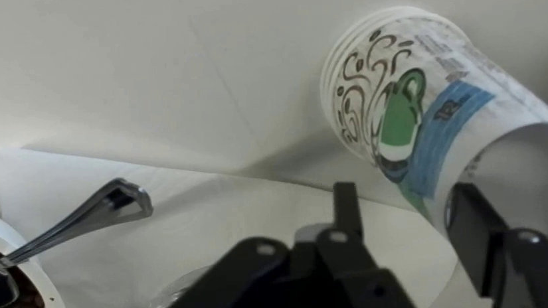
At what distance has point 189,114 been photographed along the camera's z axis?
28.3 centimetres

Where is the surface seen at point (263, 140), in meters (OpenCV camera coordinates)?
(-0.006, -0.008, 0.298)

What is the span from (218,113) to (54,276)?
0.474 feet

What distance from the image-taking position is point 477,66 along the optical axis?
20.0 cm

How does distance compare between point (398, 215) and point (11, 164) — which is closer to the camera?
point (11, 164)

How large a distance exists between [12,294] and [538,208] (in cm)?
25.9

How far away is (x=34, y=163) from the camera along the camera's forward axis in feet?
0.893

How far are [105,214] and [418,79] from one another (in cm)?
14.1

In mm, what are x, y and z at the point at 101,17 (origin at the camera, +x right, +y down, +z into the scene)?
(-86, -68, 254)

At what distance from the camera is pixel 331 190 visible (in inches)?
12.69

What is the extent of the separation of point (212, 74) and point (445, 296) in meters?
0.261

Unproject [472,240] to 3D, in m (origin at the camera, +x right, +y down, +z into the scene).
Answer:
(0.061, 0.027, 0.145)

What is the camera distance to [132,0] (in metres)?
0.252

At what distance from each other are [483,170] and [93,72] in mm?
200

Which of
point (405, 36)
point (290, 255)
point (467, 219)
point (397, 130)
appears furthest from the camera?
point (405, 36)

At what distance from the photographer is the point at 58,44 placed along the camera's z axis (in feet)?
0.841

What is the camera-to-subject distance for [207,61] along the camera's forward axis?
271mm

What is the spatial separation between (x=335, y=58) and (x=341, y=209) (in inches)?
5.90

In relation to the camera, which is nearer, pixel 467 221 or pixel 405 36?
pixel 467 221

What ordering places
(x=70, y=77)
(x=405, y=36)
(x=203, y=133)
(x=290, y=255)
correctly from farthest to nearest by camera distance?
(x=203, y=133) → (x=70, y=77) → (x=405, y=36) → (x=290, y=255)

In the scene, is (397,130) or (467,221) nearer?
(467,221)

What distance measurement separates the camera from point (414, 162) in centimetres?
19.1

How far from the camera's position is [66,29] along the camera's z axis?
25.4cm
